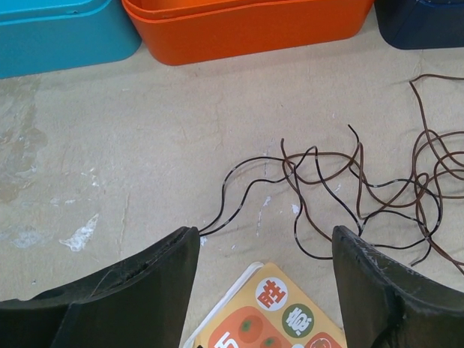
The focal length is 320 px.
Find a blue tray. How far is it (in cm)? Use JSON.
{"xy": [25, 34], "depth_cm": 21.2}
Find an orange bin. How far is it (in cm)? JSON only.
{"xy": [196, 29], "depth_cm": 22.4}
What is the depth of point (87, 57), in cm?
24.5
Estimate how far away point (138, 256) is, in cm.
10.1
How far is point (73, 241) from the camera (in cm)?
22.8
